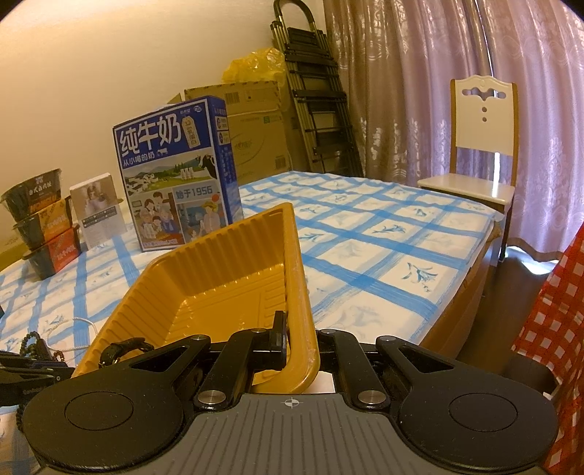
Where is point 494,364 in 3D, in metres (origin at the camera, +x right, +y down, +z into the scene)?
(0.699, 0.385, 0.688)

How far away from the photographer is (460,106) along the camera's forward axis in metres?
1.041

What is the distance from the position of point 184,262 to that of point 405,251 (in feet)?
1.059

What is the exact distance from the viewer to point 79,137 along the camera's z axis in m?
0.917

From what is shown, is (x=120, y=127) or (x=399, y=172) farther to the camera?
(x=399, y=172)

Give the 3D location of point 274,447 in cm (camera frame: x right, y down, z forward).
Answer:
(-0.3, 3.6, 4.1)

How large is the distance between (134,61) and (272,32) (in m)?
0.897

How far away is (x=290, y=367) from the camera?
0.307ft

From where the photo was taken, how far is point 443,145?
1.282 metres

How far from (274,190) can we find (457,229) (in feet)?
1.866

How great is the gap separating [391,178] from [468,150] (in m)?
0.599

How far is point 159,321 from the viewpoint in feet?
0.953

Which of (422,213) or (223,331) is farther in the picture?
(422,213)

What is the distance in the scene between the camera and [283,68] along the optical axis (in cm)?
121.9

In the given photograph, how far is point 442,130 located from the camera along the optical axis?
1.252m

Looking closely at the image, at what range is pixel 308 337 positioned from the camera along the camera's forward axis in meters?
0.106

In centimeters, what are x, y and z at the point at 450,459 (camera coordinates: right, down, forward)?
(3.0, 3.9, 3.3)

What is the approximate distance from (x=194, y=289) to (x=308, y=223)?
28.4 centimetres

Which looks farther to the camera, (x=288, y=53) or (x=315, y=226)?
(x=288, y=53)

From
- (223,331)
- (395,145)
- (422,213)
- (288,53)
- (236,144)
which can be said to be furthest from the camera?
(395,145)

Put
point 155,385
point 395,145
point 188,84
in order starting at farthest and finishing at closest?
point 395,145 > point 188,84 > point 155,385

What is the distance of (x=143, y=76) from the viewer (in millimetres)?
1024

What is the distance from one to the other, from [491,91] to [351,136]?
1052mm
